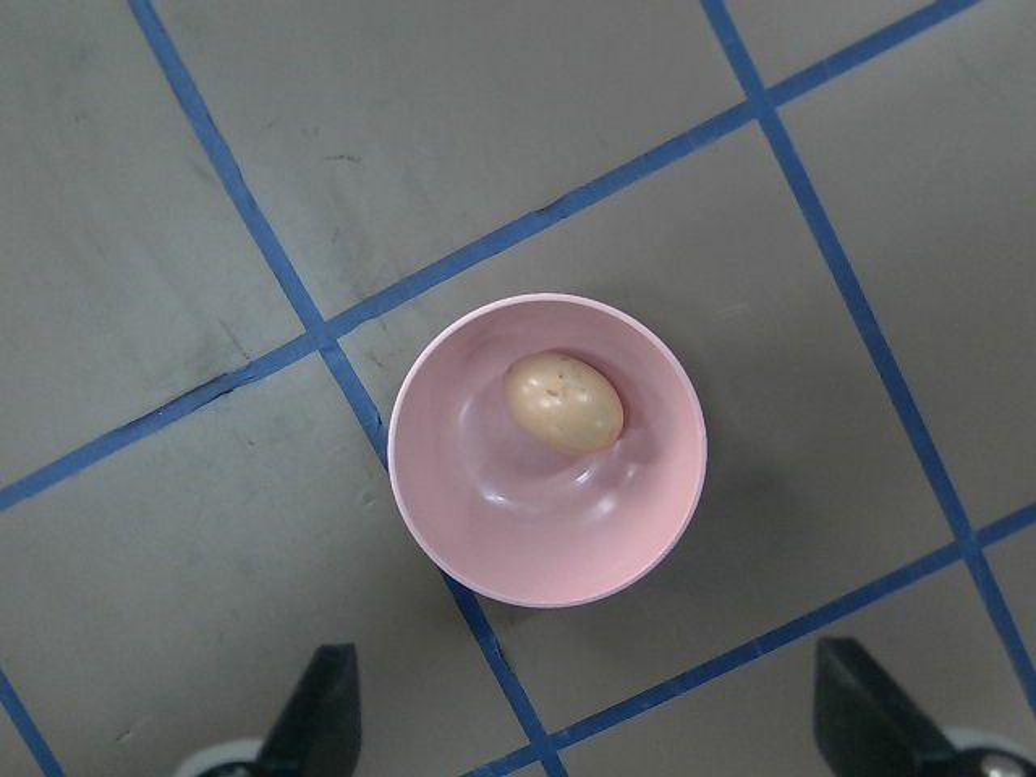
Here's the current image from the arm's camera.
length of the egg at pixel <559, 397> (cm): 5.3
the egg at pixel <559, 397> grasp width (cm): 3.7
